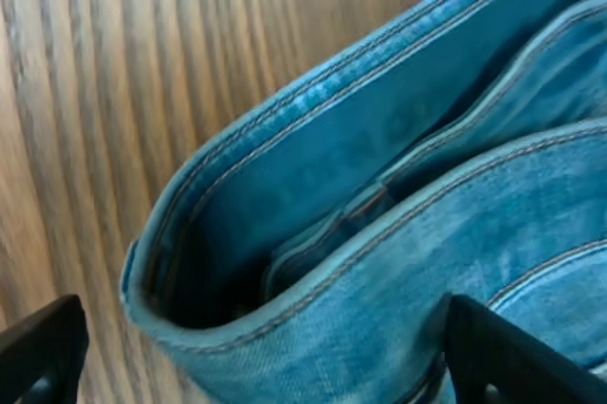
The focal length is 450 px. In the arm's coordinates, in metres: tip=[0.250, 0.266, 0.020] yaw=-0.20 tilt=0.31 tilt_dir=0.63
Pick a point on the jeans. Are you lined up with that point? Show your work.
Jeans: pixel (288, 227)
Spot straight below the gripper: (247, 270)
Offset right in the image ≈ 0.011 m
Offset up in the image ≈ 0.011 m
Image right, in the arm's axes = (cos(yaw), sin(yaw)) = (cos(-0.20), sin(-0.20)) = (0.980, -0.199)
Image up, in the arm's axes = (-sin(yaw), cos(yaw)) = (0.199, 0.980)
Move = offset right × image right + offset up × image up = 0.011 × (0.980, -0.199) + 0.011 × (0.199, 0.980) = (0.013, 0.009) m
New position = tip + move = (0.250, 0.266) + (0.013, 0.009) = (0.263, 0.275) m
Distance to move = √(0.013² + 0.009²) = 0.016 m
Lined up (within 0.02 m)? 0.016 < 0.02, so yes
